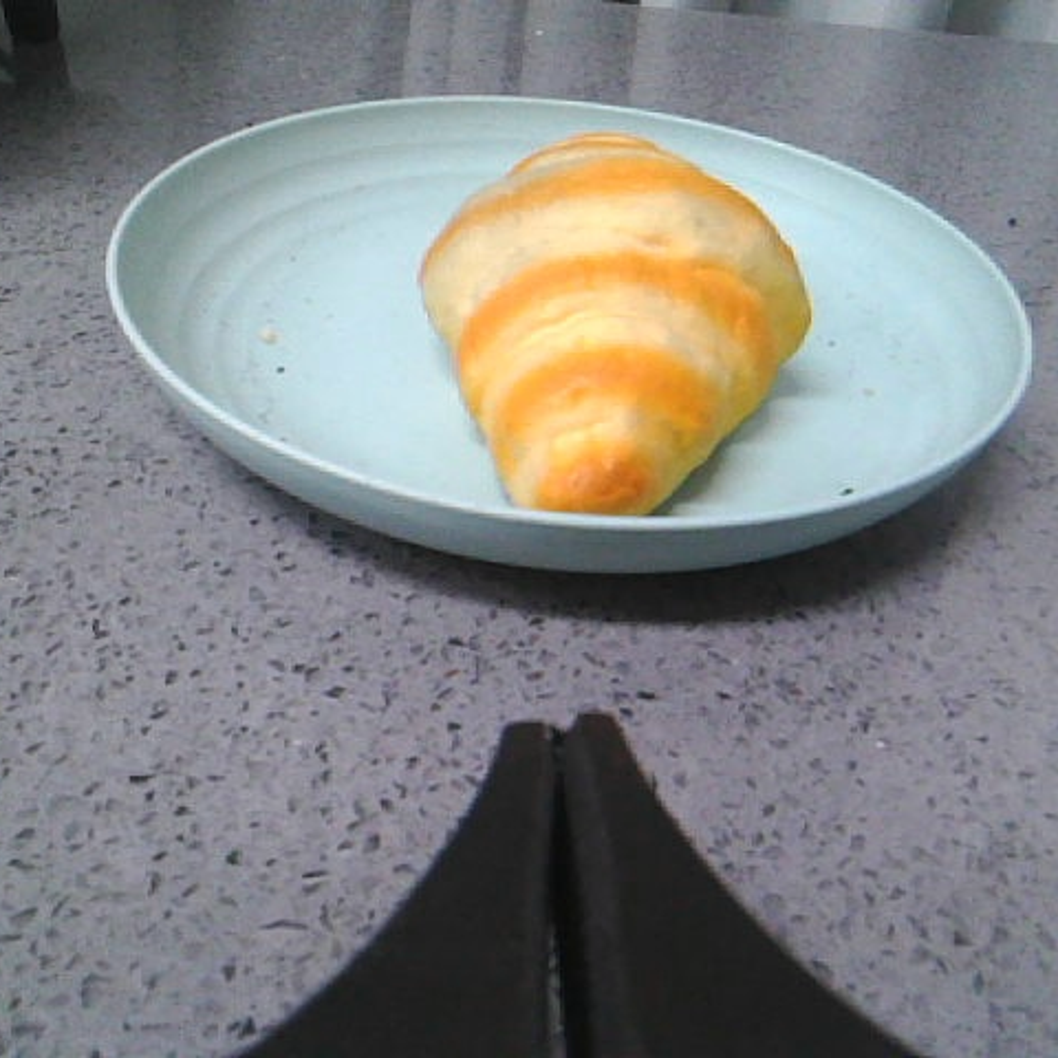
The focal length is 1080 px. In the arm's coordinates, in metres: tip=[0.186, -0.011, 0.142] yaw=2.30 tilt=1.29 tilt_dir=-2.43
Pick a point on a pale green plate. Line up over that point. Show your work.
Pale green plate: pixel (261, 289)
Spot straight below the gripper: (568, 992)
Gap right in the picture ≈ -0.072 m
Gap up in the picture ≈ 0.173 m
Picture right, in the arm's axes = (cos(yaw), sin(yaw)) = (cos(2.30), sin(2.30)) = (-0.666, 0.746)
Picture up, in the arm's axes = (-sin(yaw), cos(yaw)) = (-0.746, -0.666)
Move = gap right × picture right + gap up × picture up = -0.072 × (-0.666, 0.746) + 0.173 × (-0.746, -0.666) = (-0.081, -0.169) m
Goal = tip + move = (0.186, -0.011) + (-0.081, -0.169) = (0.105, -0.180) m
Distance to move = √((-0.081)² + (-0.169)²) = 0.187 m
Already lined up (within 0.02 m)? 0.187 ≥ 0.02, so no
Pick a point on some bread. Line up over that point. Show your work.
Bread: pixel (611, 309)
Spot straight below the gripper: (568, 992)
Gap right in the picture ≈ 0.009 m
Gap up in the picture ≈ 0.112 m
Picture right, in the arm's axes = (cos(yaw), sin(yaw)) = (cos(2.30), sin(2.30)) = (-0.666, 0.746)
Picture up, in the arm's axes = (-sin(yaw), cos(yaw)) = (-0.746, -0.666)
Move = gap right × picture right + gap up × picture up = 0.009 × (-0.666, 0.746) + 0.112 × (-0.746, -0.666) = (-0.090, -0.068) m
Goal = tip + move = (0.186, -0.011) + (-0.090, -0.068) = (0.096, -0.079) m
Distance to move = √((-0.090)² + (-0.068)²) = 0.113 m
Already lined up (within 0.02 m)? 0.113 ≥ 0.02, so no
